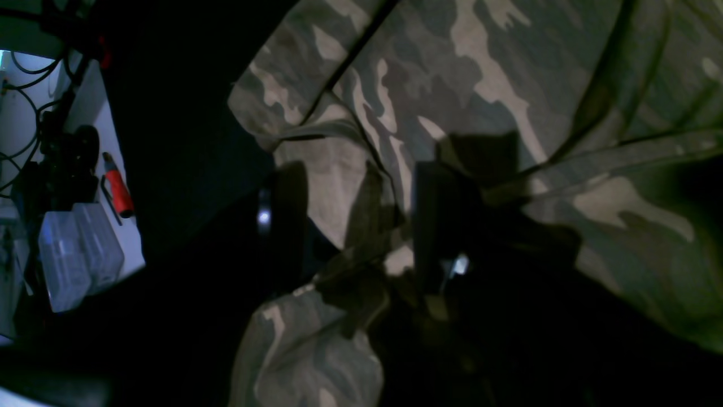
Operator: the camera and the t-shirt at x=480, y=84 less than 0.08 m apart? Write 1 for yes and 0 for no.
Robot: 0
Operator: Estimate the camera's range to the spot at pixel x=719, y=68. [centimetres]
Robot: 11.5 cm
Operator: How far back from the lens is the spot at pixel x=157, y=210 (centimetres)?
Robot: 35.8 cm
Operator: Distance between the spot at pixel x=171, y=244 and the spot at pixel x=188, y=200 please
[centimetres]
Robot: 6.2 cm
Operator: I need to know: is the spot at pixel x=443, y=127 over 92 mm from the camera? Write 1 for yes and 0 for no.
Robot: 1
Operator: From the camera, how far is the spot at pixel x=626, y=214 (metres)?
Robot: 0.124 m
